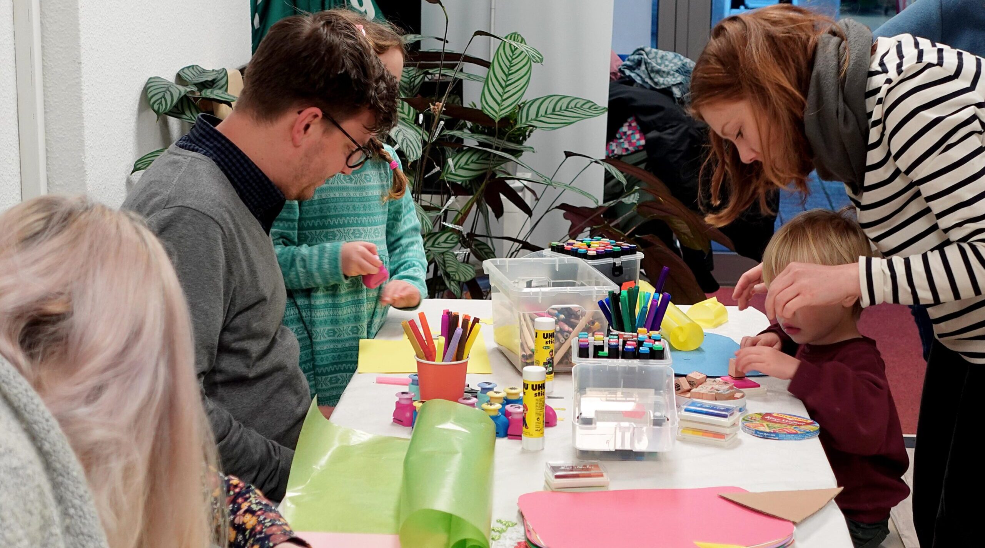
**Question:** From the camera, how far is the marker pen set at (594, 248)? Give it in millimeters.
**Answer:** 2232 mm

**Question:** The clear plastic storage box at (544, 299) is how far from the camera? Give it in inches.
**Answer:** 77.9 in

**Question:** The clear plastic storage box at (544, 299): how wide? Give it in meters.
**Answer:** 0.203 m

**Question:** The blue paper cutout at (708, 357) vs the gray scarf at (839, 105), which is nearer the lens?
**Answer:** The gray scarf

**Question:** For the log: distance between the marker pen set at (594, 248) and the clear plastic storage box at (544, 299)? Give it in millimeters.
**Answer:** 285 mm

